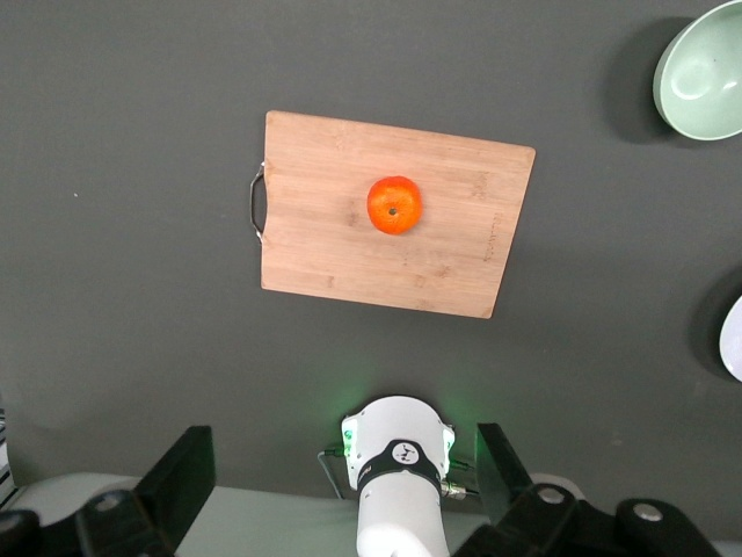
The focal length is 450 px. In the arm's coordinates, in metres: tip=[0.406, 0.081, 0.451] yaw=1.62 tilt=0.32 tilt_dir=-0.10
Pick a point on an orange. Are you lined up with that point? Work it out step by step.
Orange: at (394, 204)
Going straight down, the gripper lands at: (380, 205)
Error right in the image ≈ 0.016 m
Error up in the image ≈ 0.001 m
Image right, in the arm's axes = (cos(yaw), sin(yaw)) = (cos(1.62), sin(1.62)) = (-0.049, 0.999)
Image up, in the arm's axes = (-sin(yaw), cos(yaw)) = (-0.999, -0.049)
Move = error right × image right + error up × image up = 0.016 × (-0.049, 0.999) + 0.001 × (-0.999, -0.049) = (-0.002, 0.016) m
Goal = tip + move = (0.406, 0.081) + (-0.002, 0.016) = (0.404, 0.097) m
Distance to move = √((-0.002)² + 0.016²) = 0.016 m
Lined up (within 0.02 m)? 0.016 < 0.02, so yes
